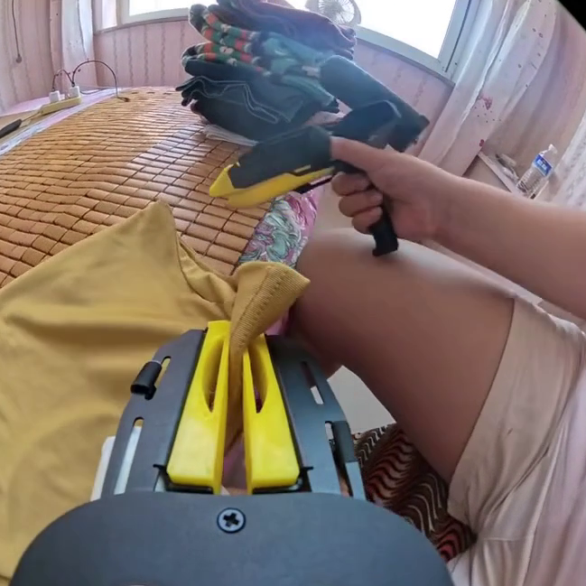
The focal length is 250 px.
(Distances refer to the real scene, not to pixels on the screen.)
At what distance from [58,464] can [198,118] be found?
2.889 ft

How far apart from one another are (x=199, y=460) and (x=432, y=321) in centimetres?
24.6

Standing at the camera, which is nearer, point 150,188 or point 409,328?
point 409,328

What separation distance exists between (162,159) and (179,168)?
62 millimetres

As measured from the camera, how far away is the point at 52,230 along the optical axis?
27.5 centimetres

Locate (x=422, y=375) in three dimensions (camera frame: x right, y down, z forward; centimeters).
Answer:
(13.4, 7.8, 23.5)

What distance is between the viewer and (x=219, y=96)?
1.504ft

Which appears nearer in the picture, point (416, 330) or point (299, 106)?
point (416, 330)

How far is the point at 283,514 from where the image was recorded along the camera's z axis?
1.65 inches

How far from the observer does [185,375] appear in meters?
0.080

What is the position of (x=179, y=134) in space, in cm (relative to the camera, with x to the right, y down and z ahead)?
(-27.4, -42.3, 55.1)

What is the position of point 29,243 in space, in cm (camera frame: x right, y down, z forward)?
(-39.8, -9.4, 25.0)

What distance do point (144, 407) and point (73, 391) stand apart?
202 mm

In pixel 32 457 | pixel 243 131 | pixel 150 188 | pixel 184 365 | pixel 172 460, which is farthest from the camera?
pixel 243 131

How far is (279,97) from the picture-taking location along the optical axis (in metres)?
0.438

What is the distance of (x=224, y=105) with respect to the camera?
0.480m

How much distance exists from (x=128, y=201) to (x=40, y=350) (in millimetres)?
279

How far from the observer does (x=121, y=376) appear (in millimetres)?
196

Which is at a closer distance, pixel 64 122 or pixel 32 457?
pixel 32 457

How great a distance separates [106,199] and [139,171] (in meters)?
0.108

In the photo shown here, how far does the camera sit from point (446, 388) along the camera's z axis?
21.7 cm

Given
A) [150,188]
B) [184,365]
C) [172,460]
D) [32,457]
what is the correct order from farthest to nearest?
[150,188]
[32,457]
[184,365]
[172,460]

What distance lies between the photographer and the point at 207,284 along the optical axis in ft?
0.938
